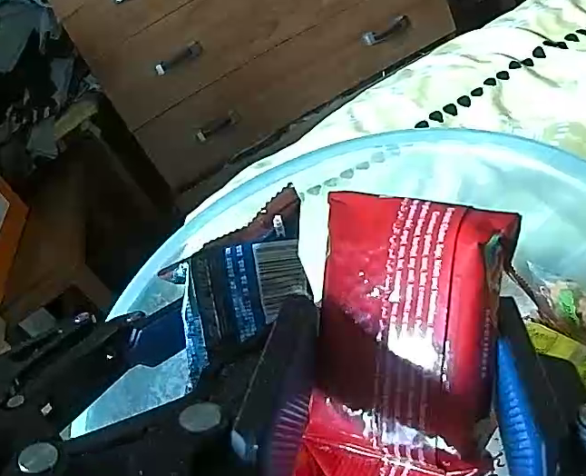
Say the depth of pixel 559,411.
Answer: It's about 0.078 metres away.
Is pixel 542,329 nearer to the point the photo was taken from than pixel 540,130?
Answer: yes
Can you tell how far pixel 477,443 is from the camera?
Answer: Estimated at 0.102 metres.
Find the distance between pixel 161,352 and the camera.
Answer: I'd estimate 0.211 metres.
Tell me the distance from the camera to pixel 562,431.
Answer: I'd estimate 0.074 metres.
Camera distance of pixel 486,105?
Answer: The camera is 0.526 metres from pixel 486,105.
